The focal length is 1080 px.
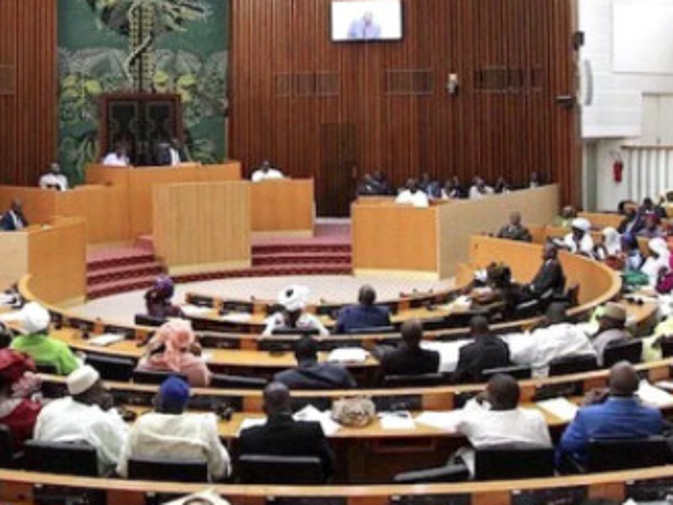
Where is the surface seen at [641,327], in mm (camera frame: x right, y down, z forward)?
(2619, 644, 9157)

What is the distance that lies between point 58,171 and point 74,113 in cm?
147

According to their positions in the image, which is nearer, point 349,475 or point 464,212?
point 349,475

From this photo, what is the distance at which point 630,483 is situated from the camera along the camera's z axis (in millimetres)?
4468

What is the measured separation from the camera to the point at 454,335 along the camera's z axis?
8673 millimetres

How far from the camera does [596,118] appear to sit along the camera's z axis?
18.8 metres

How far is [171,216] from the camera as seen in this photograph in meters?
15.1

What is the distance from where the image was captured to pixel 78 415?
5484 millimetres

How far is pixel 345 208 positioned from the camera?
20112mm

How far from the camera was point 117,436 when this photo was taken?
5.48 metres

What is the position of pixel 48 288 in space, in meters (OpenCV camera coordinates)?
(-3.37, 0.42, 12.81)

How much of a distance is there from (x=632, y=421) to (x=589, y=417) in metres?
0.21

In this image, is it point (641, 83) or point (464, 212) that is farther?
point (641, 83)

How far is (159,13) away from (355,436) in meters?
15.3

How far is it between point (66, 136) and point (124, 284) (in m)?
5.58

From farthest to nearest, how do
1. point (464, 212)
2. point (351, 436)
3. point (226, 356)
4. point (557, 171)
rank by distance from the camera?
point (557, 171), point (464, 212), point (226, 356), point (351, 436)

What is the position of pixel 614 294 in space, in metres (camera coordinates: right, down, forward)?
(2.60, 0.39, 9.95)

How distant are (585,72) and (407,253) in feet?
18.2

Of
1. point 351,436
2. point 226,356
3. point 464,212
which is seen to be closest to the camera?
point 351,436

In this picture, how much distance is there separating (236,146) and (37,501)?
1577cm

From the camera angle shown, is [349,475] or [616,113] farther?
[616,113]

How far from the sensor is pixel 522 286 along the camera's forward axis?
11.1 meters

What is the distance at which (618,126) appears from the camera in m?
19.2
